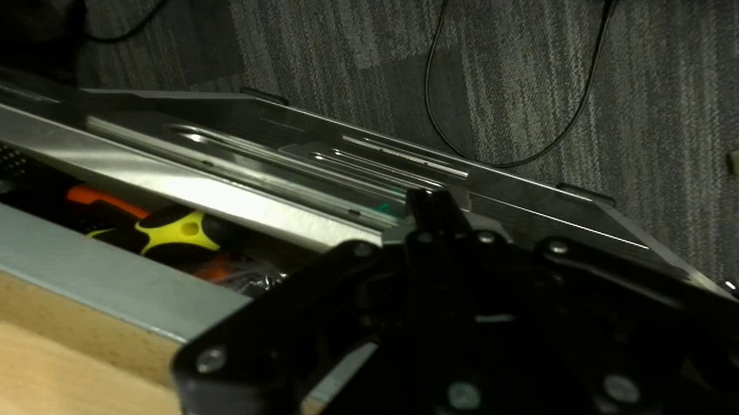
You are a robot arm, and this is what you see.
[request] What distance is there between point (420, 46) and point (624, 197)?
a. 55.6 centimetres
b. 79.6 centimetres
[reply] a. 55.6 centimetres
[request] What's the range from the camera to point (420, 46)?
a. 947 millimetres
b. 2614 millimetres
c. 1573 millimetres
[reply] a. 947 millimetres
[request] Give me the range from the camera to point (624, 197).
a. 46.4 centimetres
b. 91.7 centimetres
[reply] b. 91.7 centimetres
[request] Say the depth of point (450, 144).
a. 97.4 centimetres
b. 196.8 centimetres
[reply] a. 97.4 centimetres
